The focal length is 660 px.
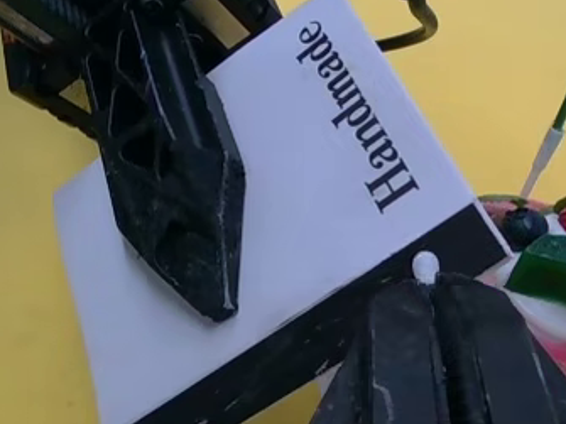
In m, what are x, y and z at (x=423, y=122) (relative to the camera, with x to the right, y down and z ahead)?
(0.027, -0.017, 0.127)

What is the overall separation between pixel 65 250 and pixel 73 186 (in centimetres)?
1.7

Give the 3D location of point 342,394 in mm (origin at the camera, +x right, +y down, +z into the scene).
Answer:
(6, 20, 70)

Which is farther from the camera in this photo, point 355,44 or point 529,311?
point 529,311

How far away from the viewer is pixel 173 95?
140 mm

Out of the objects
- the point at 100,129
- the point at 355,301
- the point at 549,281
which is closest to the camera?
the point at 355,301

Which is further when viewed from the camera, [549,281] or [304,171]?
[549,281]

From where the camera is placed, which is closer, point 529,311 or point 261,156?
point 261,156

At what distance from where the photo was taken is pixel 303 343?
0.121 m

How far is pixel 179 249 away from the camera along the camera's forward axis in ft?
0.433

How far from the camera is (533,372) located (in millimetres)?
67

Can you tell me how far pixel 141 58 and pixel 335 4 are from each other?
44mm

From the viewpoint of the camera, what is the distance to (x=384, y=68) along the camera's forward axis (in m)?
0.137

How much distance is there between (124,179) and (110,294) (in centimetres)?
2.5

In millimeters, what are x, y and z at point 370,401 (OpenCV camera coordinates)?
(9, 19, 67)

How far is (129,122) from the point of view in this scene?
0.147 m

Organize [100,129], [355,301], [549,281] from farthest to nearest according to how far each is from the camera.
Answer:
1. [549,281]
2. [100,129]
3. [355,301]

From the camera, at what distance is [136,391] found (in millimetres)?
133

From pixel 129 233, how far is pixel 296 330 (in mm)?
40

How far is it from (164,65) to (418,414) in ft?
0.338

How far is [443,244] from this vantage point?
11.5cm

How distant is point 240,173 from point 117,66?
37mm

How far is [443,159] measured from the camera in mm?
121
